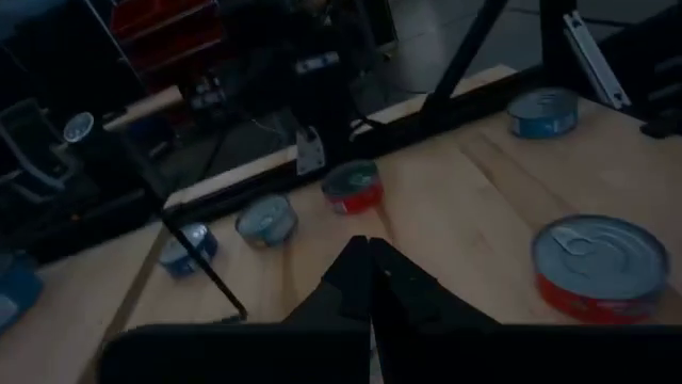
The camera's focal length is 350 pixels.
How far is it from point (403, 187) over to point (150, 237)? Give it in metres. About 0.308 m.
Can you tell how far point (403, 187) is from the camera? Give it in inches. That's 18.5 in.
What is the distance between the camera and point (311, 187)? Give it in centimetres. That's 55.6 cm.
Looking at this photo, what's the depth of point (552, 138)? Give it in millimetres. It's 441 mm away.
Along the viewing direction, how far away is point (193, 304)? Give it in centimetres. Its depth is about 42.6 cm.
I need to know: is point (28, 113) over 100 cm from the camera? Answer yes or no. Yes
